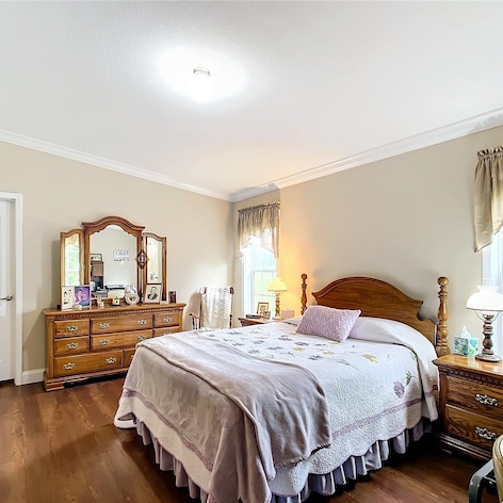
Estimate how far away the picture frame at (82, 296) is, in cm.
395.3
